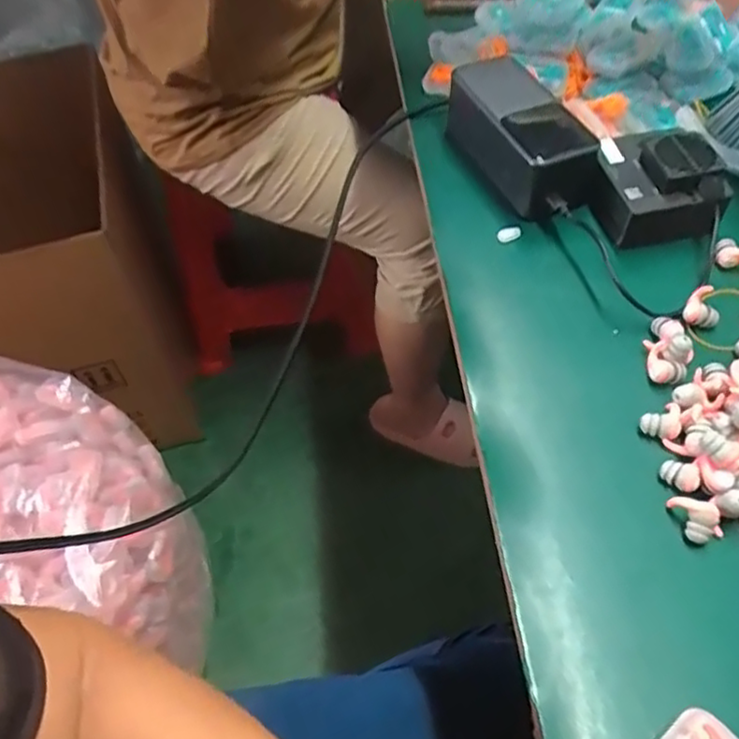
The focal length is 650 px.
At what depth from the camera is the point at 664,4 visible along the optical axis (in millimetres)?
578

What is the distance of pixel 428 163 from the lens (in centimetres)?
49.5

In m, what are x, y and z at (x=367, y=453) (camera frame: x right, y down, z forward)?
(-0.004, 0.144, 1.112)

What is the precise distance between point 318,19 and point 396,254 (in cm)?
28.4

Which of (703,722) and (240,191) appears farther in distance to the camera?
(240,191)

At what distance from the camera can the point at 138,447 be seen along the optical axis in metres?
0.763

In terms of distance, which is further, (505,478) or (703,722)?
(505,478)

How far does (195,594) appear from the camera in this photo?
2.693ft

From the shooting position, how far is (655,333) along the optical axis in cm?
38.1

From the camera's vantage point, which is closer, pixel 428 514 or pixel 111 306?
pixel 111 306

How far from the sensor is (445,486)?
109.4cm

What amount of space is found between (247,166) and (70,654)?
1.958 ft

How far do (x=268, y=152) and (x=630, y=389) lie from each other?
1.731 feet

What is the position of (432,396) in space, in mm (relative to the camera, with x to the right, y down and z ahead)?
(103, 44, 1058)

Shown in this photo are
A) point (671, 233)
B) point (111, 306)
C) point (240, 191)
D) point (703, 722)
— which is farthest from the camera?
point (111, 306)

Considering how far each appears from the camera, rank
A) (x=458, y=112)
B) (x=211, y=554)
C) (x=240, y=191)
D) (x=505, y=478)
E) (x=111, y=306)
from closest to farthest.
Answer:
(x=505, y=478)
(x=458, y=112)
(x=240, y=191)
(x=111, y=306)
(x=211, y=554)

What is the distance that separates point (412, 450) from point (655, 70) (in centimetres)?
72.9

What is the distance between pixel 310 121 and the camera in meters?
0.724

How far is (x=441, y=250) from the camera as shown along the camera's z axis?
1.424 feet

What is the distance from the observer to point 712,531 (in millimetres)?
312

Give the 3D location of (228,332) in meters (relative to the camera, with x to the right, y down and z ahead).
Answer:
(-0.243, -0.064, 1.117)

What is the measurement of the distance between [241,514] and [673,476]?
0.851 m

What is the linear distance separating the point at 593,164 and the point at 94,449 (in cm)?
59.0
